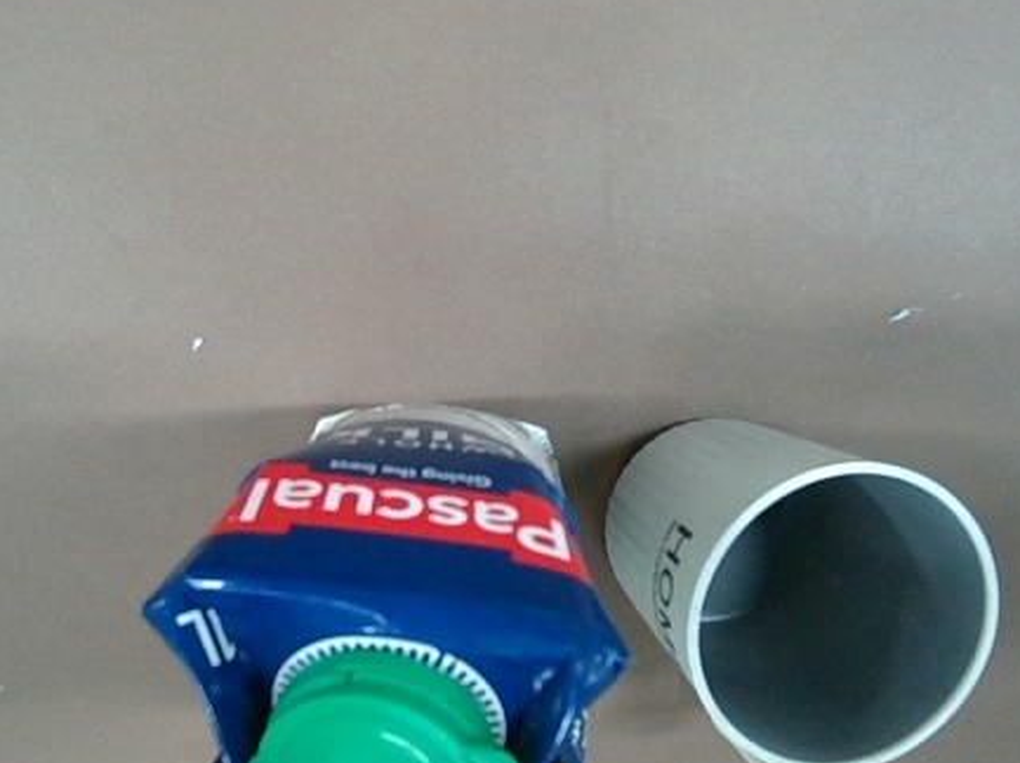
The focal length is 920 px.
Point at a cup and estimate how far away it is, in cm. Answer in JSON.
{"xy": [835, 608], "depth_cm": 29.0}
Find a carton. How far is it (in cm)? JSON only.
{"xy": [392, 589], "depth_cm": 11.7}
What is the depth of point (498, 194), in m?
0.297
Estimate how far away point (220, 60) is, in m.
0.283
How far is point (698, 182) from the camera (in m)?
0.301
